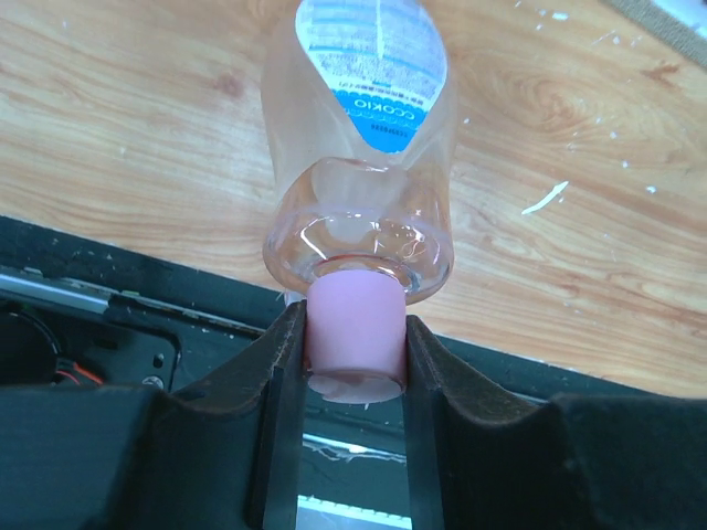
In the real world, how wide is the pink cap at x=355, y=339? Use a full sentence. The width across the pink cap at x=355, y=339 works out to 2.8 centimeters.
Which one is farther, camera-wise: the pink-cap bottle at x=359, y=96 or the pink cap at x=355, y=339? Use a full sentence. Of the pink-cap bottle at x=359, y=96 and the pink cap at x=355, y=339, the camera is farther from the pink-cap bottle.
